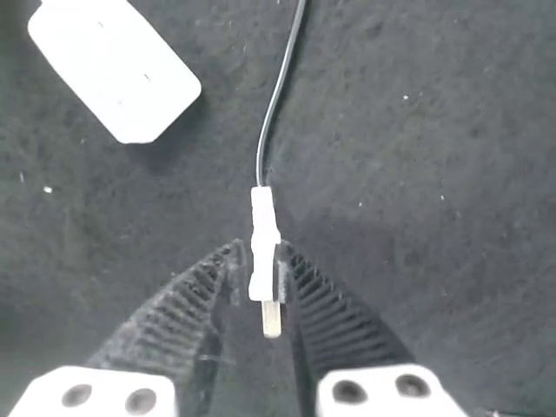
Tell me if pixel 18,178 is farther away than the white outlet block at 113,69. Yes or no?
yes

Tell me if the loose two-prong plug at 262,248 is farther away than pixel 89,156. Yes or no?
no

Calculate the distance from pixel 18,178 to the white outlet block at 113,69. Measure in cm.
6.5 cm

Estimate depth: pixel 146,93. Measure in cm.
12.3 cm

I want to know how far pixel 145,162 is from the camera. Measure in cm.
14.9 cm

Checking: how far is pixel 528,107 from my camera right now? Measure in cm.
14.0 cm

